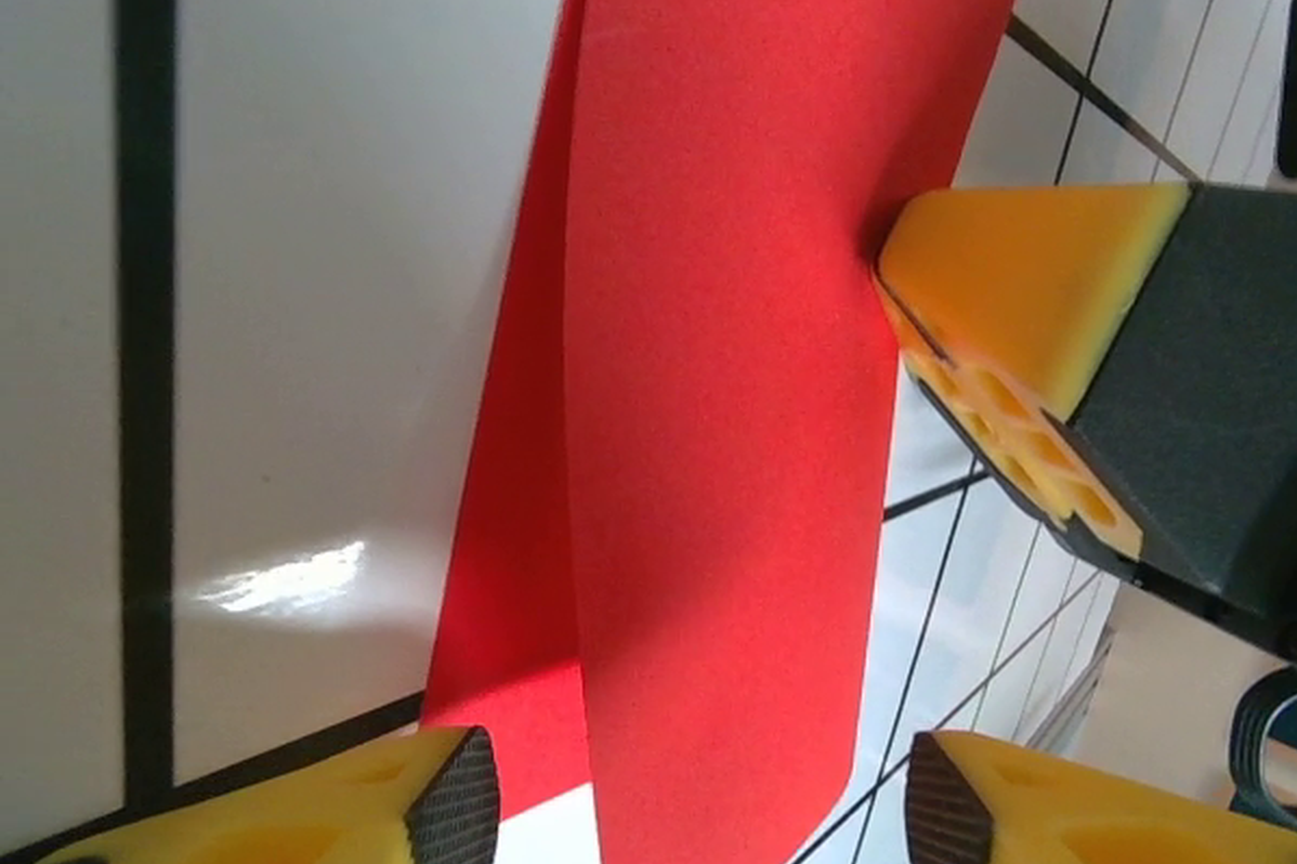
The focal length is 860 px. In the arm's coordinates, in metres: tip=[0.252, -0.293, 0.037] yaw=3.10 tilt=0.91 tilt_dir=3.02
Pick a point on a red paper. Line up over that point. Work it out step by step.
Red paper: pixel (776, 87)
Spot straight below the gripper: (525, 657)
Error right in the image: about 0.050 m
Error up in the image: about 0.062 m
Image right, in the arm's axes = (cos(yaw), sin(yaw)) = (cos(3.10), sin(3.10)) = (-0.999, 0.042)
Image up, in the arm's axes = (-sin(yaw), cos(yaw)) = (-0.042, -0.999)
Move = error right * image right + error up * image up = 0.050 * (-0.999, 0.042) + 0.062 * (-0.042, -0.999) = (-0.053, -0.060) m
Target = tip + move = (0.252, -0.293) + (-0.053, -0.060) = (0.199, -0.353) m
Distance to move = sqrt((-0.053)^2 + (-0.060)^2) = 0.080 m
Lined up before moving (within 0.02 m)? 0.080 >= 0.02, so no
